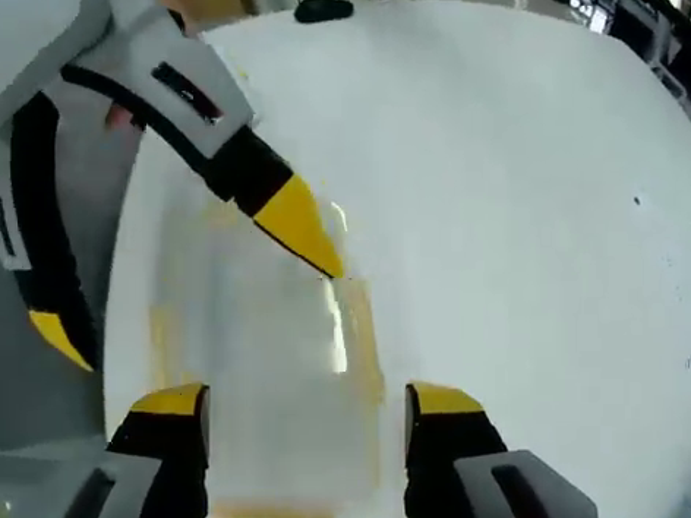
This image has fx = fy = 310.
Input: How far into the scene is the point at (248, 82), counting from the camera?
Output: 33 centimetres
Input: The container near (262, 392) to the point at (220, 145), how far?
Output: 18 centimetres
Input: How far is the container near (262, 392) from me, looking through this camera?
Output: 20 centimetres
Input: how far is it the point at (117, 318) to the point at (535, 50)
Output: 69 centimetres
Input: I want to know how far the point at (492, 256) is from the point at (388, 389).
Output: 13 centimetres
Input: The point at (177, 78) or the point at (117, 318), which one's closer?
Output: The point at (177, 78)
